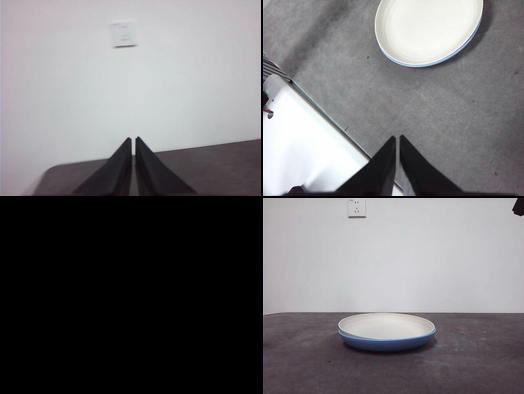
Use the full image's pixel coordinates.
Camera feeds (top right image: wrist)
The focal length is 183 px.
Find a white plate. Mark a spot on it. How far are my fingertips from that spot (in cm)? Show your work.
Where the fingertips would meet: pixel (398, 141), depth ≈ 12.3 cm
White plate: pixel (427, 29), depth ≈ 36.0 cm
Forward = object depth - fingertip depth = 36.0 - 12.3 = 23.7 cm
Right of the fingertips ≈ 6.0 cm
Down from the fingertips ≈ -16.2 cm
Straight-line distance = √(forward² + right² + down²) = √(23.7² + 6.0² + (-16.2)²) = 29.3 cm
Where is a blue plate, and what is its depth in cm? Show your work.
Pixel: (402, 62)
Edge pixels: (375, 33), (475, 33)
Apparent size = 475 - 375 = 100 px
True size ≈ 18.7 cm
Depth = focal length · true size / apparent size = 183 · 18.7 / 100 = 34.2 cm
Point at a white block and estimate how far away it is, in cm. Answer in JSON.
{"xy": [299, 139], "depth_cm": 39.7}
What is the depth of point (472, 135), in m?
0.282
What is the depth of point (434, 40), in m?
0.347
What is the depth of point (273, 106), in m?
0.456
